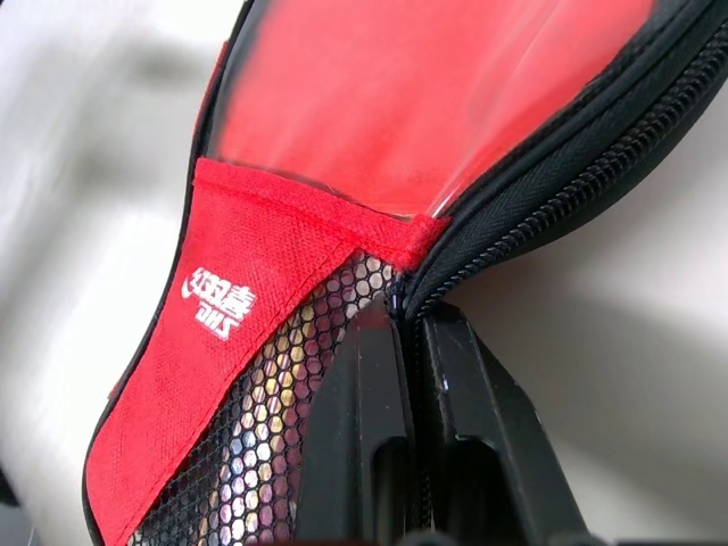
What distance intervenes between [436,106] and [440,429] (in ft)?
0.249

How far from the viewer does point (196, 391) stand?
12.3 cm

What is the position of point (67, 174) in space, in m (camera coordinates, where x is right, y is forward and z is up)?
(-0.172, 0.263, 0.058)

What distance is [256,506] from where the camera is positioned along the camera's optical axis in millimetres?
97

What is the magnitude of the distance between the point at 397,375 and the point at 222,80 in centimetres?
12.9

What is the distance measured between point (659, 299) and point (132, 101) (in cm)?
26.6

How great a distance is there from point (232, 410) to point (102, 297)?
13.8 cm

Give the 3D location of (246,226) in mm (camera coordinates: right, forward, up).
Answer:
(-31, 125, 13)

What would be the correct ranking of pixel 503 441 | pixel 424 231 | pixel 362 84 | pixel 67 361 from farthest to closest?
pixel 67 361 → pixel 362 84 → pixel 424 231 → pixel 503 441

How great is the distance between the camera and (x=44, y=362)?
0.220 meters

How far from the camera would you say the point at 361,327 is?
81 mm

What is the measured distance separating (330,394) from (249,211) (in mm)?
74

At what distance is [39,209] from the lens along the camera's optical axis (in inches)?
10.52

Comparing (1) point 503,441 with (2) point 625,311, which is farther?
(2) point 625,311

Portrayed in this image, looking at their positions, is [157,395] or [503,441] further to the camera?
[157,395]

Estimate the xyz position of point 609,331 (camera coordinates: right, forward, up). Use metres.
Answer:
(0.054, 0.096, -0.013)

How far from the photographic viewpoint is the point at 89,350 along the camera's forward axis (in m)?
0.207

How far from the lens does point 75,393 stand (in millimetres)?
203

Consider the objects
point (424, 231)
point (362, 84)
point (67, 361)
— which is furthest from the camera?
point (67, 361)

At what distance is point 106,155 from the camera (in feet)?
0.813

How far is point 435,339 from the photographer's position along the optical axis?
0.246 ft

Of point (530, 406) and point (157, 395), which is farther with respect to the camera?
point (157, 395)
